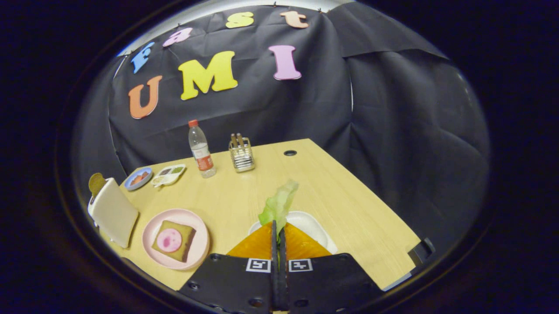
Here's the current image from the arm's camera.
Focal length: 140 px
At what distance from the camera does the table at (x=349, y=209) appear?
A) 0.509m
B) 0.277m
B
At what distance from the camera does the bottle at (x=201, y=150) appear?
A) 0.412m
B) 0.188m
A
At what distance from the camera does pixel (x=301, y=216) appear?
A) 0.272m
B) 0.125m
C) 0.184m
A
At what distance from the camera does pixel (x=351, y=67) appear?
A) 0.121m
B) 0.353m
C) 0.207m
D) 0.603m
D
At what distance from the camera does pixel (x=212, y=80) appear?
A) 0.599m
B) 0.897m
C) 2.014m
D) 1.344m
A
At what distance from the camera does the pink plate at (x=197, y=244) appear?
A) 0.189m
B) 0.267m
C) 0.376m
A
